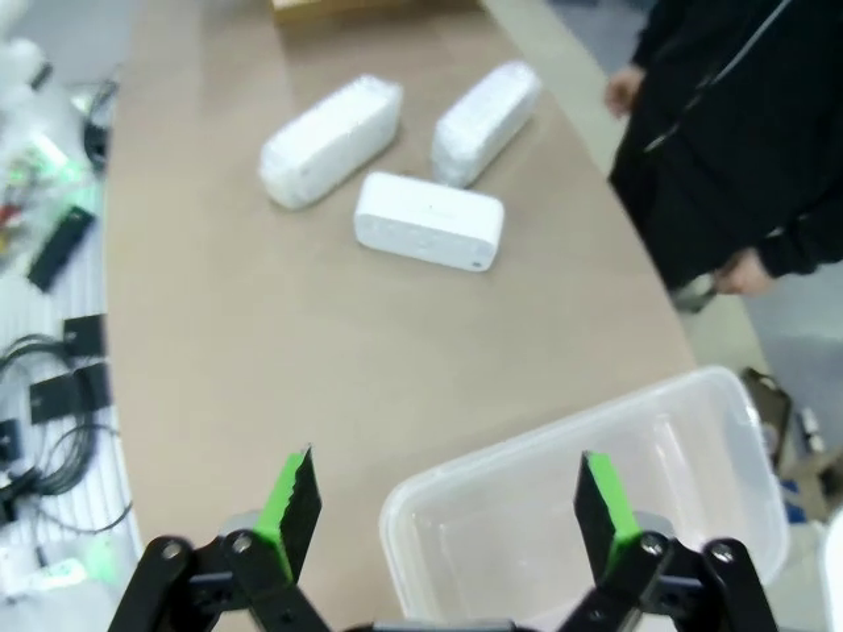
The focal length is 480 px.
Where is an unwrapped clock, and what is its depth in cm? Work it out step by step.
Position in the image: (428, 219)
Edge pixels: (355, 204), (499, 238)
Span in pixels = sqrt((499 - 355)^2 + (238 - 204)^2) = 148 px
Physical span ≈ 13.3 cm
Distance from the camera = focal length * physical span / span in pixels = 480 * 13.3 / 148 = 43.1 cm
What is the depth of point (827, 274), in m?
1.642
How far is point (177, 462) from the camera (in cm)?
39.3
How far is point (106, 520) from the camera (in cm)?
48.9
